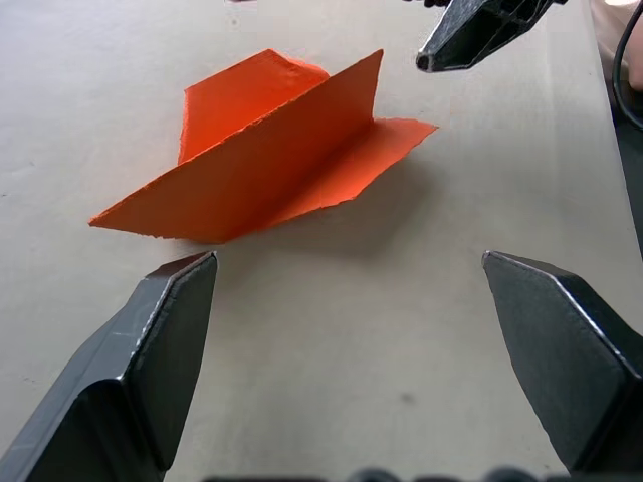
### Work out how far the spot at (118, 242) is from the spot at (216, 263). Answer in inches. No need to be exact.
2 inches

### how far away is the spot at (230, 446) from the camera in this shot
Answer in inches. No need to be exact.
4 inches

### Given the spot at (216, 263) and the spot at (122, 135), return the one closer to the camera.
the spot at (216, 263)

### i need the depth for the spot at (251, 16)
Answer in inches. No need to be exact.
9 inches

